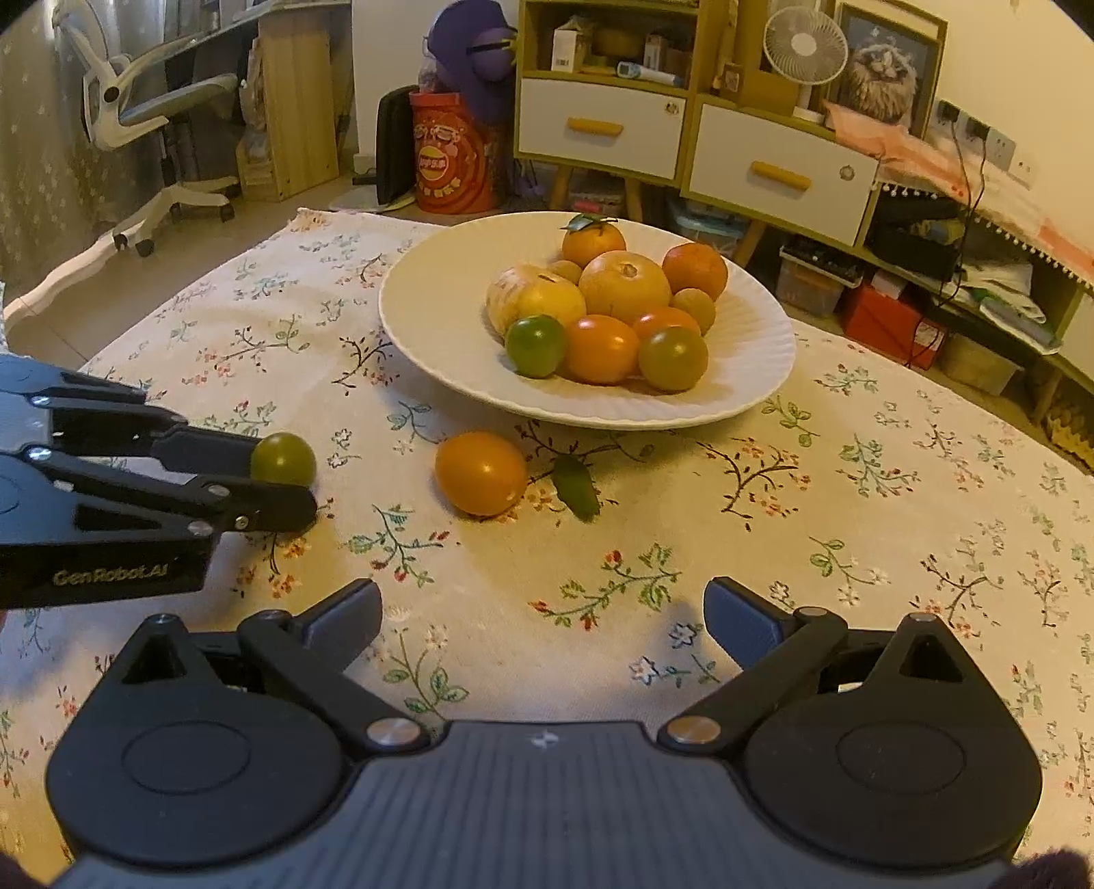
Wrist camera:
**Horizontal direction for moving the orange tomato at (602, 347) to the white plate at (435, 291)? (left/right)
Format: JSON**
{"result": "left"}

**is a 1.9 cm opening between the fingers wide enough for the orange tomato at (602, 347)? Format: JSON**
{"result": false}

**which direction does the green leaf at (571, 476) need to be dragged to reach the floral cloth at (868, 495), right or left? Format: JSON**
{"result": "right"}

